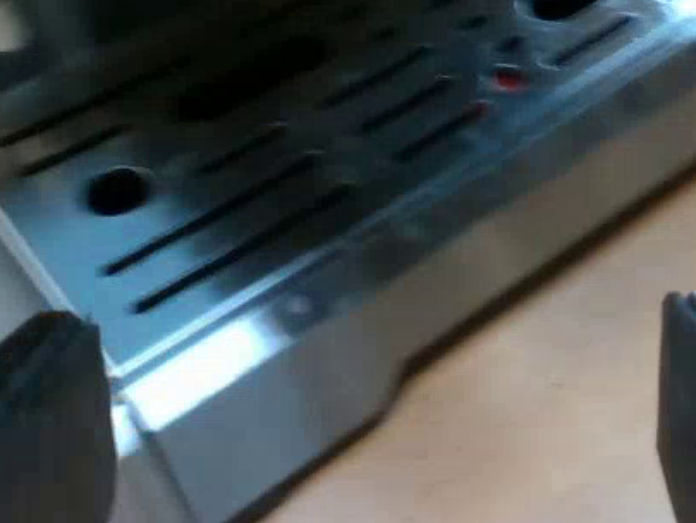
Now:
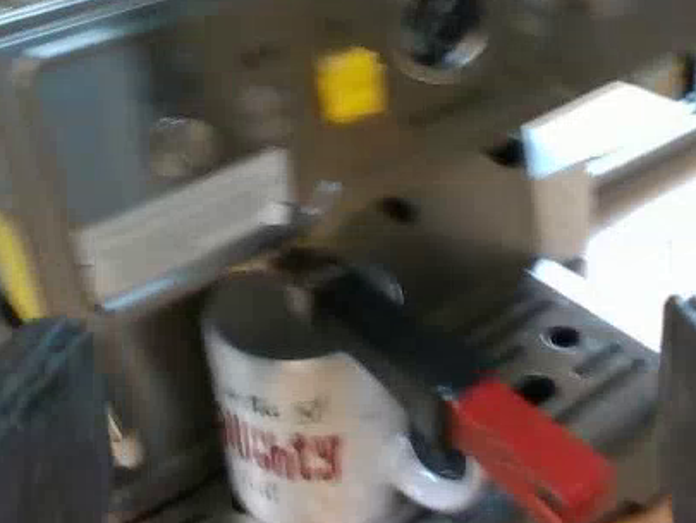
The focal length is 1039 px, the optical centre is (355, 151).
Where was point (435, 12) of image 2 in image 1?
out of view
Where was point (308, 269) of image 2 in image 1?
out of view
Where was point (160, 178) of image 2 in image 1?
out of view
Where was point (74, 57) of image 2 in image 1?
out of view
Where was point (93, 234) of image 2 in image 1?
out of view
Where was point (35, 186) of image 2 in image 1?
out of view
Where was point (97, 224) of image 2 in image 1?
out of view
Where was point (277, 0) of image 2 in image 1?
out of view
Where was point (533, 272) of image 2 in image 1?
out of view
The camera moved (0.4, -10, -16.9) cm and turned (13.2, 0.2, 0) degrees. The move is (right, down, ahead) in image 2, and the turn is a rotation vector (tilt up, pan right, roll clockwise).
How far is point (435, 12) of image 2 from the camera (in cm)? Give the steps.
Match in image 1: out of view, so can't triangulate
Estimated depth ≈ 34.8 cm
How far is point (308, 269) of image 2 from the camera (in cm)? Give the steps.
Match in image 1: out of view, so can't triangulate
Estimated depth ≈ 37.5 cm
